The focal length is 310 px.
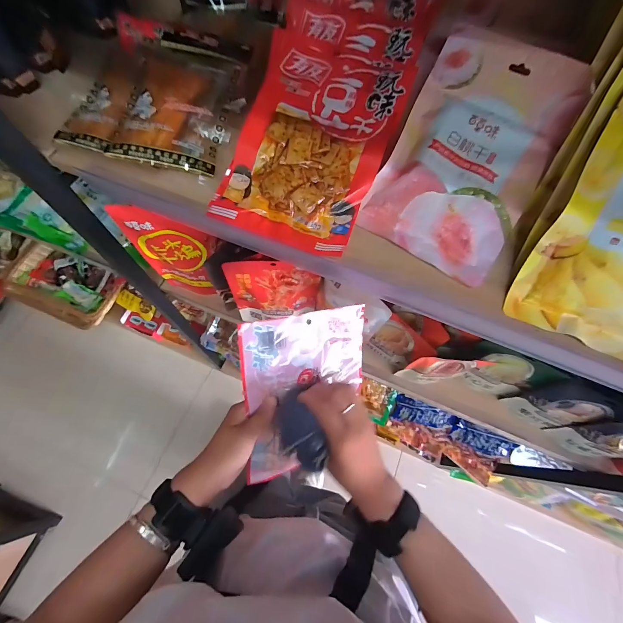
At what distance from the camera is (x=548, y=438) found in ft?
1.94

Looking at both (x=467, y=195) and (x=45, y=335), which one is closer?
(x=467, y=195)

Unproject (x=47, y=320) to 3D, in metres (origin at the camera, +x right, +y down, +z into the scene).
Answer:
(-1.254, 0.042, 1.465)

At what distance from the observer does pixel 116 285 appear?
984mm

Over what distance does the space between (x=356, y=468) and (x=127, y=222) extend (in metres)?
0.47

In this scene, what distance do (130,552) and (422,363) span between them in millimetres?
451

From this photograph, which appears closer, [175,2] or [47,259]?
[175,2]

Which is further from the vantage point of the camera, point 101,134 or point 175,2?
point 175,2

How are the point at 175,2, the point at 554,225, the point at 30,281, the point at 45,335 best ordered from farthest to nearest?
the point at 45,335 → the point at 30,281 → the point at 175,2 → the point at 554,225

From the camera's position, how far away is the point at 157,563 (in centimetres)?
30.1

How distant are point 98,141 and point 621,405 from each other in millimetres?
783

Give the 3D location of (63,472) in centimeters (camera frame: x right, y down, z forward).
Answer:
(-97.9, 63.3, 121.8)

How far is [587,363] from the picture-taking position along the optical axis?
33.6 cm

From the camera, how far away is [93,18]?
445 millimetres

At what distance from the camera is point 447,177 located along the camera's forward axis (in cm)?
34.5

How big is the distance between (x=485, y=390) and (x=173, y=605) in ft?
1.97

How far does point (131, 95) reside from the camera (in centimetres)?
37.6

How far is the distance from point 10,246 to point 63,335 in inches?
23.57

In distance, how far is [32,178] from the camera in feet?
1.24

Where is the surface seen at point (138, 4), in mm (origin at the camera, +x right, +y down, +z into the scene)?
(-259, -460, 463)

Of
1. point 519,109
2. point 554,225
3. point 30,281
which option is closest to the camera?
point 554,225

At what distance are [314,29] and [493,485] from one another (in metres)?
1.39

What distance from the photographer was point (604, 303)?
30.6 centimetres
